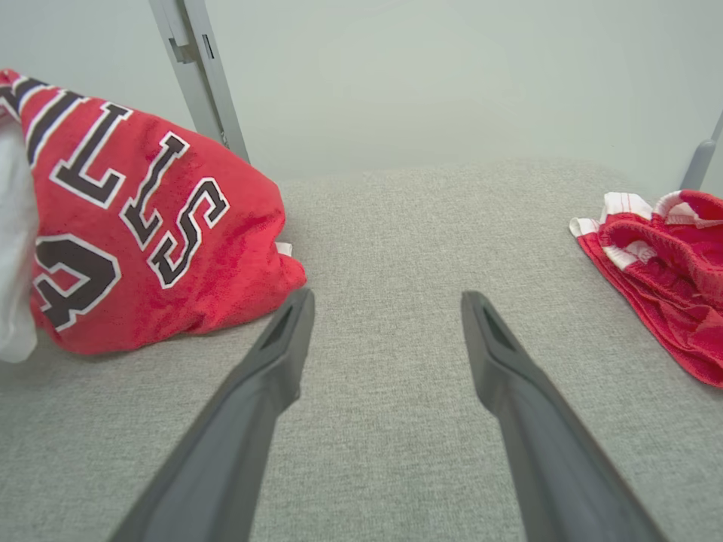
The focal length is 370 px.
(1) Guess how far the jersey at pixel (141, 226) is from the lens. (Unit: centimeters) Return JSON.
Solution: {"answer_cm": 21}
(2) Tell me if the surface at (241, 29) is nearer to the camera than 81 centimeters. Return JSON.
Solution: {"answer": true}
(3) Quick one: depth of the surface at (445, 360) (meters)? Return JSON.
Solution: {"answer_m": 0.20}
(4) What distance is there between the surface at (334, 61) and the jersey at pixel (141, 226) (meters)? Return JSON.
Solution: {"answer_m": 0.53}
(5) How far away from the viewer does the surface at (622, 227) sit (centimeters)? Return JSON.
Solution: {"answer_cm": 23}
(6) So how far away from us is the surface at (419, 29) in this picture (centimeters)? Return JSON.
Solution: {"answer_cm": 59}
